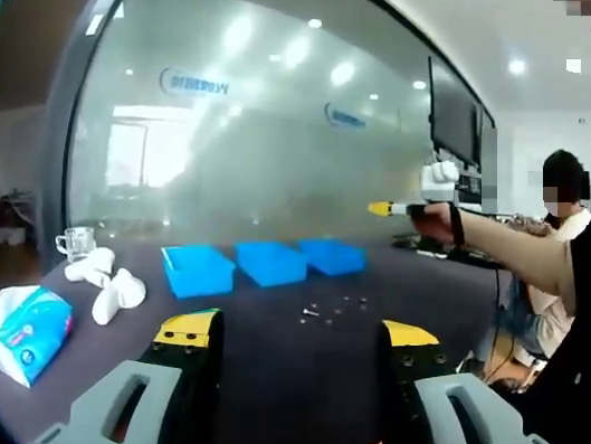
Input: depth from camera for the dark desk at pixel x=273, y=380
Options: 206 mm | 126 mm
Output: 206 mm
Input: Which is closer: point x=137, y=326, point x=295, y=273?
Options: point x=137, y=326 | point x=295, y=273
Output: point x=137, y=326
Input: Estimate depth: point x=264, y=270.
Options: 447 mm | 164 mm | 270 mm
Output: 447 mm
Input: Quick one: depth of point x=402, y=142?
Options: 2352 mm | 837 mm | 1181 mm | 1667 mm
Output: 1181 mm
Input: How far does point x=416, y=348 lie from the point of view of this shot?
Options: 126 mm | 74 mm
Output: 74 mm
